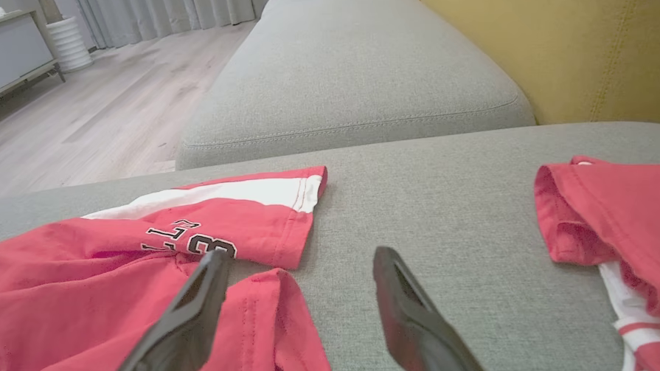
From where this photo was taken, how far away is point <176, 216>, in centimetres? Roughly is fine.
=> 26
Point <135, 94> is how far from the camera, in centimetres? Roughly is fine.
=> 203
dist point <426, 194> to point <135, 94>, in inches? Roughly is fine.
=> 85
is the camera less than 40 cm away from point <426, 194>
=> yes
